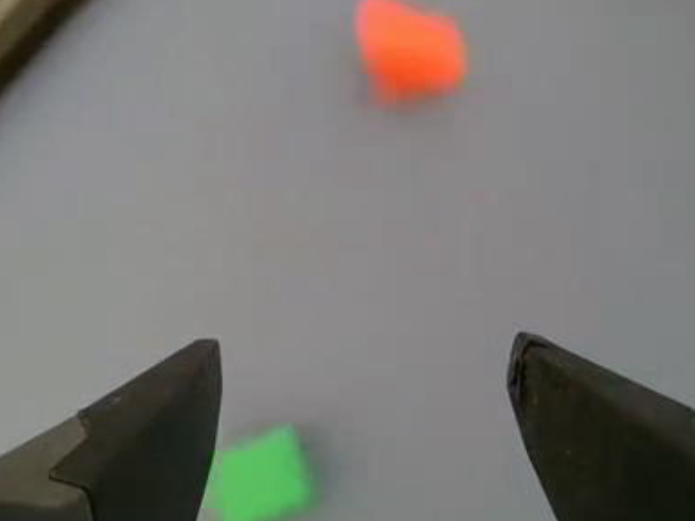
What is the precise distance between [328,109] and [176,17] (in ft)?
0.326

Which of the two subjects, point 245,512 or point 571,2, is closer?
point 245,512

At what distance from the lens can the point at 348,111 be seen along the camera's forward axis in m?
0.275

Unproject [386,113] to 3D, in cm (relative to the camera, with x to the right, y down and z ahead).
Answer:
(1.7, -6.8, 27.2)

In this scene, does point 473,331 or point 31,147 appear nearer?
point 473,331

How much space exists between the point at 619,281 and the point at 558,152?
60 millimetres

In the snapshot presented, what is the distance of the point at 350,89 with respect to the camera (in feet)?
0.910

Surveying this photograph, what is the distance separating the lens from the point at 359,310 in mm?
251

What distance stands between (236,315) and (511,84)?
162mm

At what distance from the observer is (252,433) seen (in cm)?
24.3

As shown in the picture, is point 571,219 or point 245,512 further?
point 571,219

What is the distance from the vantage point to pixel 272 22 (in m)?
0.291

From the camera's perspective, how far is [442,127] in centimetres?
26.8

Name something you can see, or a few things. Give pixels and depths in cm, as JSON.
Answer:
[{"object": "red block", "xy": [411, 47], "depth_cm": 25.4}, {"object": "green block", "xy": [263, 476], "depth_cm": 22.3}]

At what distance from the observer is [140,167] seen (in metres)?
0.279

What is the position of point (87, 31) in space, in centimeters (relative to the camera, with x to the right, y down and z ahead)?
(-13.8, -12.2, 30.2)

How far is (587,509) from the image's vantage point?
0.082 meters

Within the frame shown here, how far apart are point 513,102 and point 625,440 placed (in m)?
0.218
